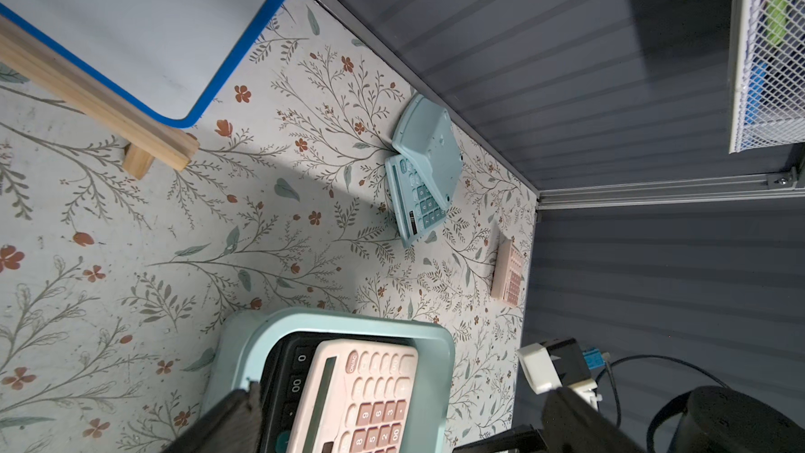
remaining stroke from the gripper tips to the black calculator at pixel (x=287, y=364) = 11.6 centimeters
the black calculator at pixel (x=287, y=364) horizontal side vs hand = Left
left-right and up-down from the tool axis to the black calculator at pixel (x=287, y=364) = Left: 9.0 centimeters, then down: 11.7 centimeters
